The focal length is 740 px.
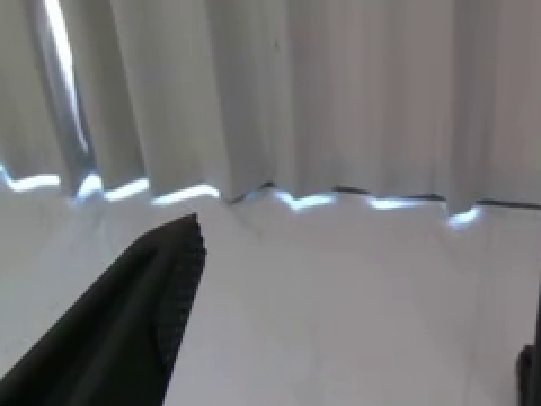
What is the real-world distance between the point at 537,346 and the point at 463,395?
23.7 centimetres

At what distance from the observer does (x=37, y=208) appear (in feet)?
6.057

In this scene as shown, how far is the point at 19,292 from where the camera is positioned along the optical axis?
155.4cm

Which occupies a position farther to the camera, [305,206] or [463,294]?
[305,206]

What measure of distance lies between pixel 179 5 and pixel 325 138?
1.403ft

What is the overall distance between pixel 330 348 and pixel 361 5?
73.3 cm

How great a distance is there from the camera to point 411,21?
156.4 centimetres

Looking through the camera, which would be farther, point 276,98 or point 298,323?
point 276,98

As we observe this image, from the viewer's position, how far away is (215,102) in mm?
1714

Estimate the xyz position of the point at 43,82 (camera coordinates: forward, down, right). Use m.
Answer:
(1.802, -0.265, -0.490)

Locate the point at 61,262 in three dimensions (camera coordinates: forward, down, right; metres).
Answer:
(1.641, 0.129, -0.420)

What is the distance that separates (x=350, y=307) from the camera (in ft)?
4.645

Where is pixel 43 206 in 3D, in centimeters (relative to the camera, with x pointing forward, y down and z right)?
(185.3, 1.3, -51.0)

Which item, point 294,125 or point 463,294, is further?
point 294,125

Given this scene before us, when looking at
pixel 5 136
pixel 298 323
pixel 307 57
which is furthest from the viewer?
pixel 5 136

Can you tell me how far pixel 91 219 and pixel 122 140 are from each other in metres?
0.214

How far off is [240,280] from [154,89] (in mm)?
515

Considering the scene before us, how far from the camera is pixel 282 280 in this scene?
4.973 feet

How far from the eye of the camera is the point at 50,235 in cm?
173.8

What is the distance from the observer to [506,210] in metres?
1.666

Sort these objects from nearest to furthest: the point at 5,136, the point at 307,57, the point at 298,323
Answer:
1. the point at 298,323
2. the point at 307,57
3. the point at 5,136

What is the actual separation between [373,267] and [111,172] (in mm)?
732

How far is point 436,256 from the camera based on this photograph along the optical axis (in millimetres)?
1538
